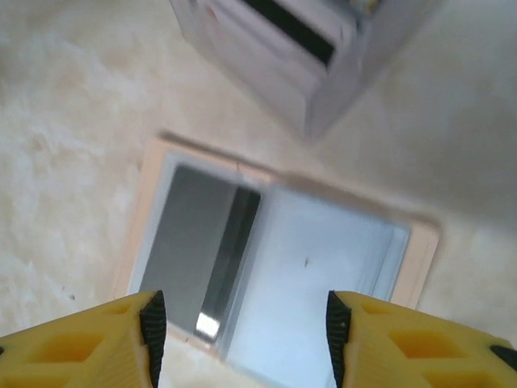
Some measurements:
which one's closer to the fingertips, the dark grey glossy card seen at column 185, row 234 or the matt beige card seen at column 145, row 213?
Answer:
the dark grey glossy card
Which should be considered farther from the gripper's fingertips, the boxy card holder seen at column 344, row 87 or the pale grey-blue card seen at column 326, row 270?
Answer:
the boxy card holder
